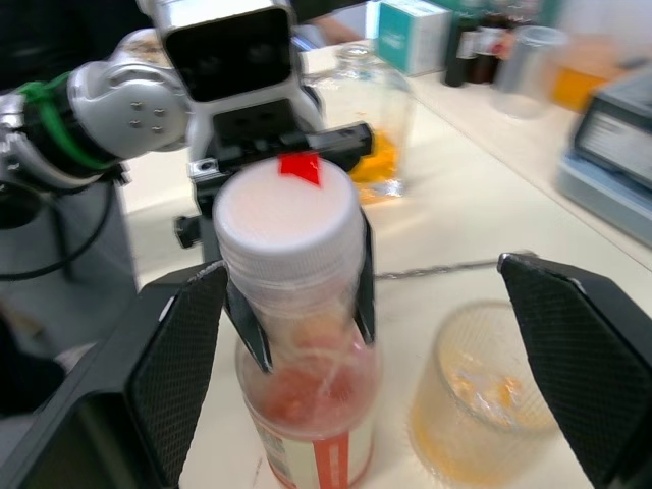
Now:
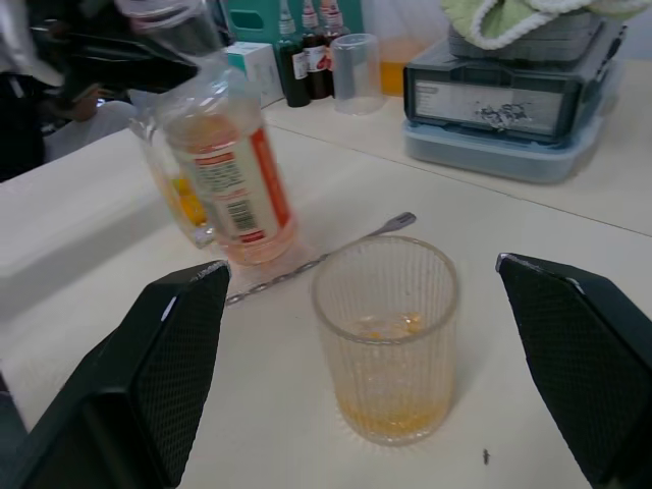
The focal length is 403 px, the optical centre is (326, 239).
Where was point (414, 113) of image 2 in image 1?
[578, 143]
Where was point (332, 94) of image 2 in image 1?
[491, 82]
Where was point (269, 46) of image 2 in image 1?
[446, 13]
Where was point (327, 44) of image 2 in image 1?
[509, 29]
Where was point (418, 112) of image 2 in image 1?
[585, 145]
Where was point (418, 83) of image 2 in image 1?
[602, 116]
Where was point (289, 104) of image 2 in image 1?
[445, 80]
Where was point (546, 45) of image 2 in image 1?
out of view
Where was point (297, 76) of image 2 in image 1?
[462, 55]
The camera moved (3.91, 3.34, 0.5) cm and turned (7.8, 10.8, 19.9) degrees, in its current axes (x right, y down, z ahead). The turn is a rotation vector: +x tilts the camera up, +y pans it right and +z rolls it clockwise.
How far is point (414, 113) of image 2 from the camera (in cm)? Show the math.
Match in image 1: (578, 143)
Lens distortion: small
Corrected for the turn = (578, 143) rotated by (-7.8, -10.8, -19.9) degrees = (446, 146)
Disparity in y = 146 - 113 = 33 px
Pixels from centre = 146 - 239 = -93 px
Depth = (focal length · move down - pixels from centre · move ahead) / disparity = (403 · 3.34 - (-93) · 0.5) / 33 = (1346.02 - (-46.5)) / 33 = 1392.52 / 33 = 42.2 cm
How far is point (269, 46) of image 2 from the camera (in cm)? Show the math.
Match in image 1: (446, 13)
Lens distortion: small
Corrected for the turn = (446, 13) rotated by (-7.8, -10.8, -19.9) degrees = (296, 71)
Disparity in x = 296 - 269 = 27 px
Pixels from centre = 296 - 326 = -30 px
Depth = (focal length · move right - pixels from centre · move ahead) / disparity = (403 · 3.91 - (-30) · 0.5) / 27 = (1575.73 - (-15)) / 27 = 1590.73 / 27 = 58.9 cm
